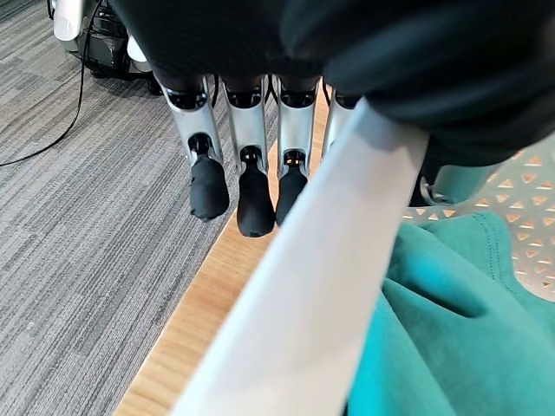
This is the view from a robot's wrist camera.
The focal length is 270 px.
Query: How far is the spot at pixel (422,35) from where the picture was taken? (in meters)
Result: 0.051
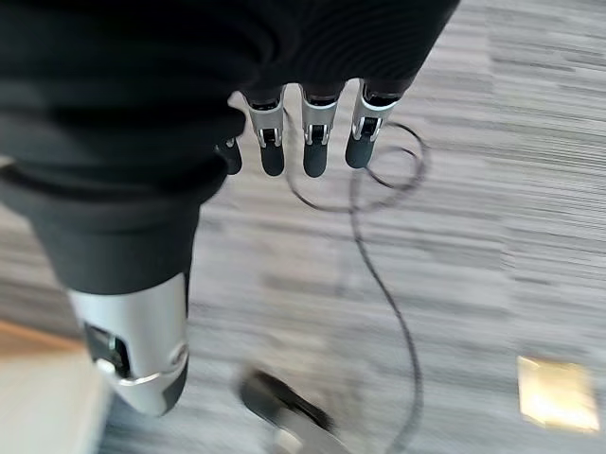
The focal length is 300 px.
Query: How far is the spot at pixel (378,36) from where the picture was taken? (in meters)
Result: 0.072
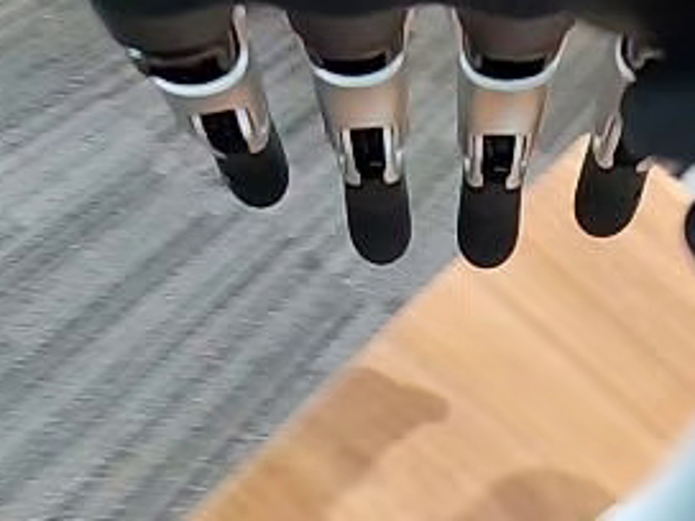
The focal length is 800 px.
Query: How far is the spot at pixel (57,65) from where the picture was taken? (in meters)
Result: 0.762
